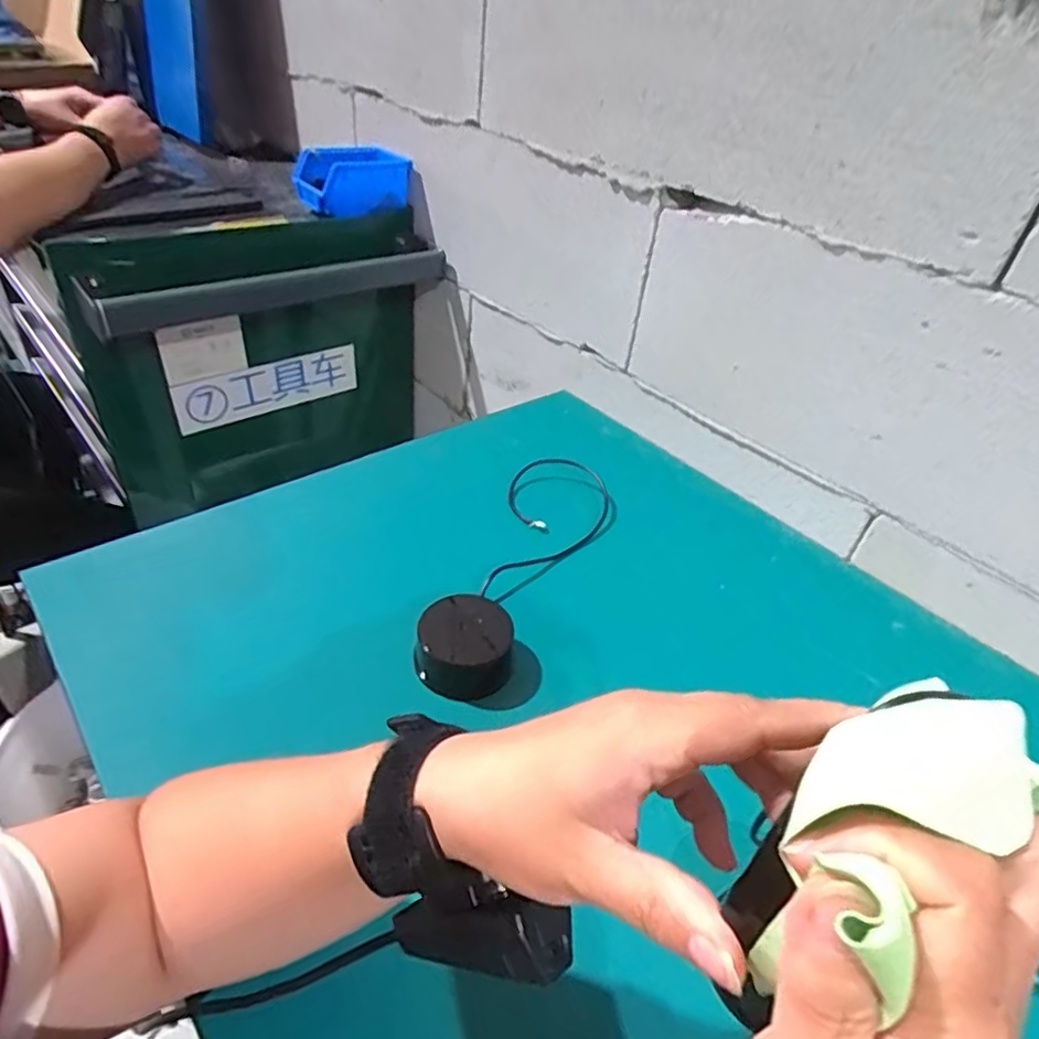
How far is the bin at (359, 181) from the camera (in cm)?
87.2
